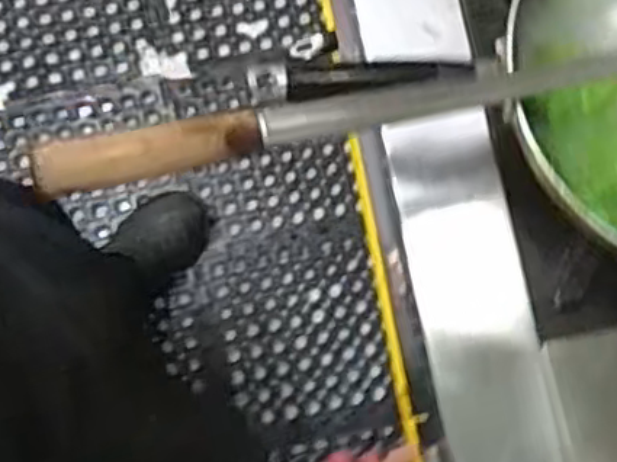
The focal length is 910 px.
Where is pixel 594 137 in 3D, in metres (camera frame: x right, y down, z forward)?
(0.196, -0.064, 0.606)

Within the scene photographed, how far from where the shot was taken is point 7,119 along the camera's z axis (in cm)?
153.7

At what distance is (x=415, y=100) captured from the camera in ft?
1.770

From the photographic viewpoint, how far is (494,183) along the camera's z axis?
2.452ft

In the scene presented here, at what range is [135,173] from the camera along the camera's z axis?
1.663 ft

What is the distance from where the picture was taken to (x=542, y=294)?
644mm

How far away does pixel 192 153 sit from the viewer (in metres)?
0.512

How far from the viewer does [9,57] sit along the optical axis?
155.7cm

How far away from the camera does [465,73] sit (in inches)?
22.03

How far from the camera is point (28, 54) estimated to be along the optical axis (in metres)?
1.558

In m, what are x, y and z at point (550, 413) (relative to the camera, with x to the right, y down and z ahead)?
(0.170, 0.128, 0.625)
